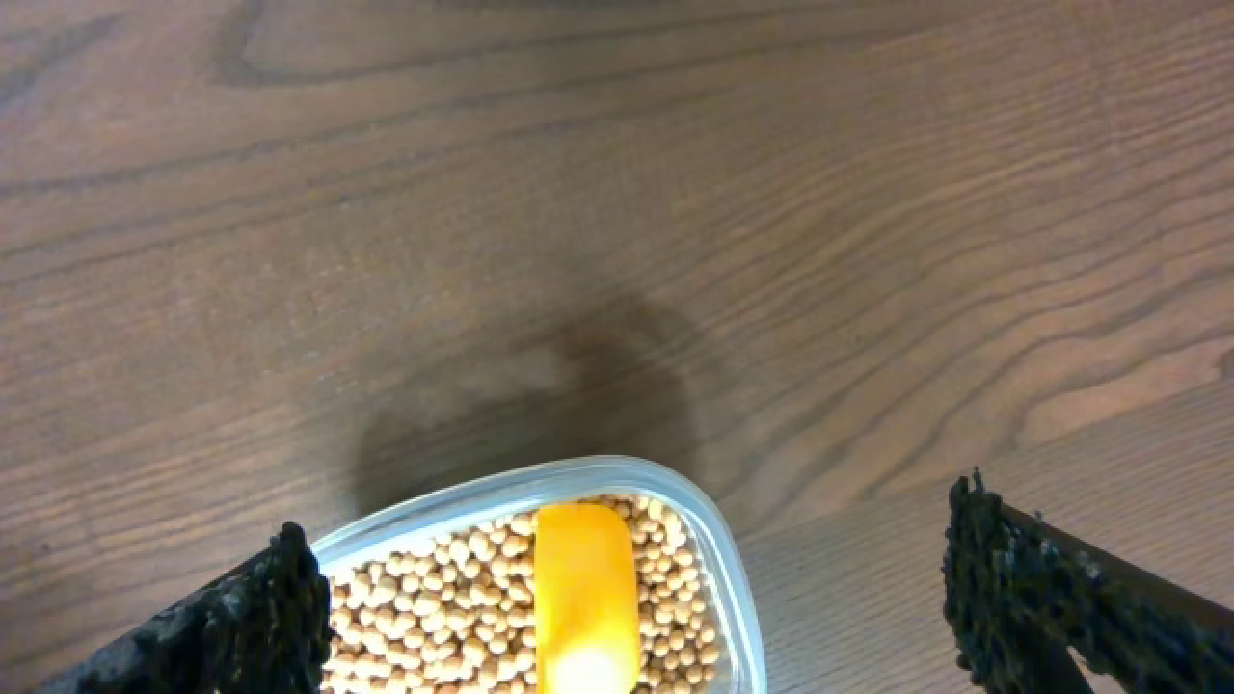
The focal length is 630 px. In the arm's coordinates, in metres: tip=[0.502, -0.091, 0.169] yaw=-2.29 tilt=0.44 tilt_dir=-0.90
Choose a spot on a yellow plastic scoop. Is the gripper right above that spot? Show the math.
Yellow plastic scoop: at (585, 548)
Where the gripper would land: (577, 425)
Offset right in the image ≈ 0.000 m
Offset up in the image ≈ -0.029 m
Image right, in the arm's axes = (cos(yaw), sin(yaw)) = (cos(-2.29), sin(-2.29)) = (-0.659, -0.752)
Image up, in the arm's axes = (-sin(yaw), cos(yaw)) = (0.752, -0.659)
Move = offset right × image right + offset up × image up = 0.000 × (-0.659, -0.752) + (-0.029) × (0.752, -0.659) = (-0.022, 0.019) m
New position = tip + move = (0.502, -0.091) + (-0.022, 0.019) = (0.480, -0.072) m
Length of the move = √((-0.022)² + 0.019²) = 0.029 m
Lined up (within 0.02 m)? 0.029 ≥ 0.02, so no
